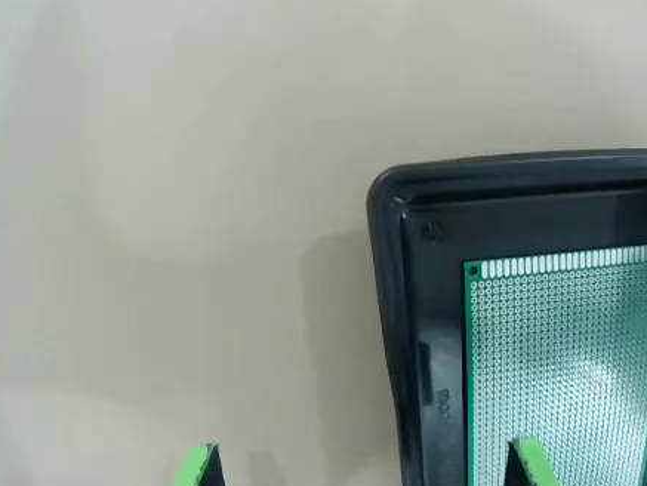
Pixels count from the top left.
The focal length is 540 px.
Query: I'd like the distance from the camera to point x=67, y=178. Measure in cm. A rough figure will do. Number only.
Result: 16
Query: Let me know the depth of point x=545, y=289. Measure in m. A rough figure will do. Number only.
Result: 0.17
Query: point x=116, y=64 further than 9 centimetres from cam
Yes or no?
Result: Yes
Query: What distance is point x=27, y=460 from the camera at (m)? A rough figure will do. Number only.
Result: 0.18
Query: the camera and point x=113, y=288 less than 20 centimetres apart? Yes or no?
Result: Yes
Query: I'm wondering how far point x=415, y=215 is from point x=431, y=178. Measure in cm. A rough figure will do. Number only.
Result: 3
